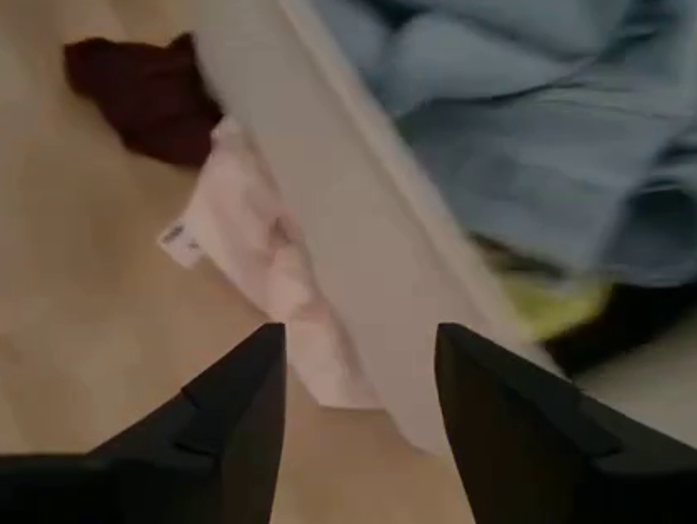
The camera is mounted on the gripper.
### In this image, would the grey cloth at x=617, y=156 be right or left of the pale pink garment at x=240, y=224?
right

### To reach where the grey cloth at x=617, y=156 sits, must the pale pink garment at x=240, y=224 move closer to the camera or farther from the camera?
closer

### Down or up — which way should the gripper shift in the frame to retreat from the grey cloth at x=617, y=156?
down

